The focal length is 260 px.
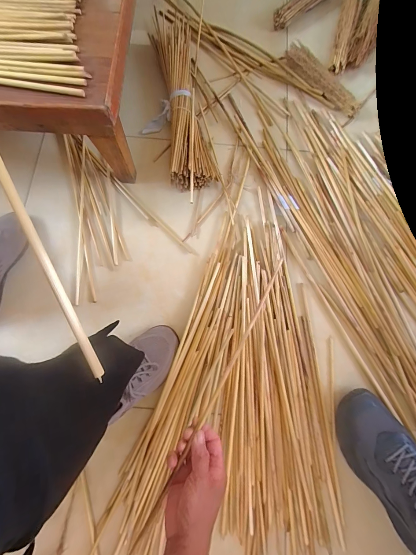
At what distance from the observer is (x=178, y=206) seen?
1.978 ft

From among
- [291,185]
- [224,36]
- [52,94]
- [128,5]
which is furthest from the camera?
[224,36]

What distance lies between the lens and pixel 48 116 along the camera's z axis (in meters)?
0.376

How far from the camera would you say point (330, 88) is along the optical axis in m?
0.642

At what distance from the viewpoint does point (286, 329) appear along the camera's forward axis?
55.1cm

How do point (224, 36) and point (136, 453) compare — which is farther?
point (224, 36)

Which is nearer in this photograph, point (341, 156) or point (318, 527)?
point (318, 527)

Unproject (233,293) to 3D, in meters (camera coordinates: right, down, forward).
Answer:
(0.053, 0.032, 0.564)

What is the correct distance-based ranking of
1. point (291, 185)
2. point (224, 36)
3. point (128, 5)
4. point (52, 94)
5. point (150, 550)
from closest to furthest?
1. point (52, 94)
2. point (128, 5)
3. point (150, 550)
4. point (291, 185)
5. point (224, 36)

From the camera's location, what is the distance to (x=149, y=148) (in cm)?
63.0

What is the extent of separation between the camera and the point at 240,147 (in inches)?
25.10

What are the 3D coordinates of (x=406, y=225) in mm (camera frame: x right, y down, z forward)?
(447, -120, 598)

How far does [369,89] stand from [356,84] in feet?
0.129

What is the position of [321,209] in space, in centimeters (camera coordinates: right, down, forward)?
(25.8, -15.7, 59.8)

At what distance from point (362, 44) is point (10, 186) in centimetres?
90.5

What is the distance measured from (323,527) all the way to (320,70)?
38.62 inches

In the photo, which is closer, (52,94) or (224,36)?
(52,94)

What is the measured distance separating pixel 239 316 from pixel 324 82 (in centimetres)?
62.7

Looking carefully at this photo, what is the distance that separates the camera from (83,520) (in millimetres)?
506

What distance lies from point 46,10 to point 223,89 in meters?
0.416

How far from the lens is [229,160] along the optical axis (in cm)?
62.4

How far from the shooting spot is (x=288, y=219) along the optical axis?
0.604 meters

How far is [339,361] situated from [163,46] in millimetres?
855
